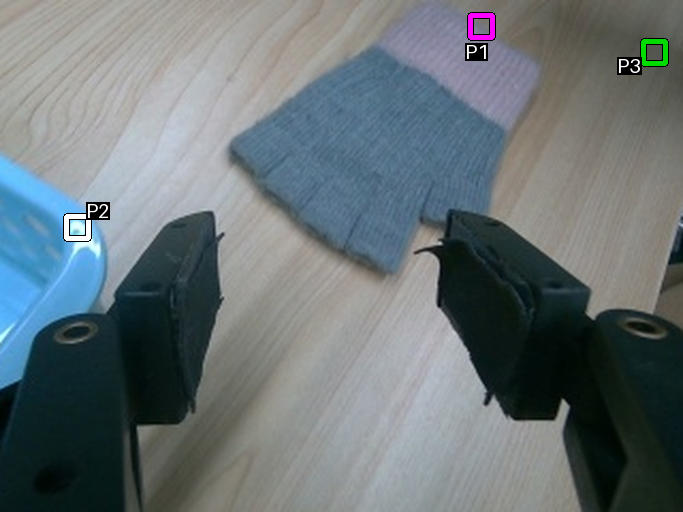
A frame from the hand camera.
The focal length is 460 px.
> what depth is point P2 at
0.096 meters
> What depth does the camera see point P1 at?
0.287 meters
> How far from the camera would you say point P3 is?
0.320 meters
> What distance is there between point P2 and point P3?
0.367 meters
